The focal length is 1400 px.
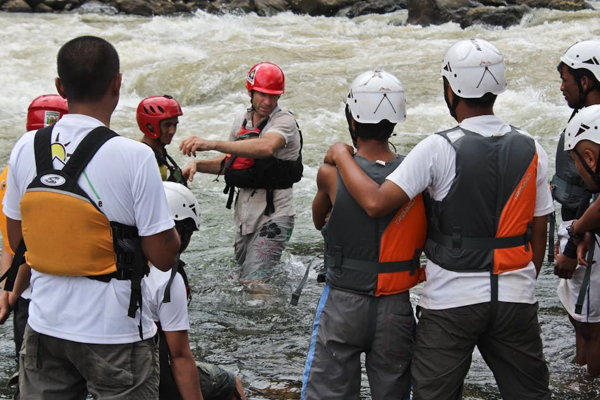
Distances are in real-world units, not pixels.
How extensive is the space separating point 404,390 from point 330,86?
22.9m

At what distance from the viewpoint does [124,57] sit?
1353 inches

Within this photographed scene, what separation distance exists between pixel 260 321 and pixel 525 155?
5188mm

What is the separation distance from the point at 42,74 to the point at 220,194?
533 inches

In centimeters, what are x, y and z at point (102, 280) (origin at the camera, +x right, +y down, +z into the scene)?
(-74, 30, 529)

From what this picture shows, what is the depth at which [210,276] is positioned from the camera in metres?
13.3

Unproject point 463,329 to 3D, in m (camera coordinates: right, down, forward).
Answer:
(0.72, 0.57, 6.16)

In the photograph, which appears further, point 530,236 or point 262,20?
point 262,20

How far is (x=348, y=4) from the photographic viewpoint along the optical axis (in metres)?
49.2

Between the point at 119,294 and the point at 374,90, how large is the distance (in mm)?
1791

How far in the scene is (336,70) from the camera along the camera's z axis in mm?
31348

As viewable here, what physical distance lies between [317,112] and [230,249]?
37.3ft

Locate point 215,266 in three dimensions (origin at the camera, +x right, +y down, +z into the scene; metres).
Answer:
(-0.85, 0.66, 13.97)

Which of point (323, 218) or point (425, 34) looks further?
point (425, 34)

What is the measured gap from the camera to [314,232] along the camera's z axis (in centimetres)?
1642

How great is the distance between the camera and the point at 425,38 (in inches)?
1471

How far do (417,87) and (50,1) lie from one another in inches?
835

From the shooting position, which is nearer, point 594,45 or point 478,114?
point 478,114

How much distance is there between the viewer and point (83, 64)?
5332 millimetres

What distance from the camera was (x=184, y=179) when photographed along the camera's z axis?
9806mm

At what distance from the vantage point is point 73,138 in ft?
17.3

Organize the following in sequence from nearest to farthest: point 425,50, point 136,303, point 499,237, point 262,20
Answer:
point 136,303
point 499,237
point 425,50
point 262,20

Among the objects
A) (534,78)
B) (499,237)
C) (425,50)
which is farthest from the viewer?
(425,50)
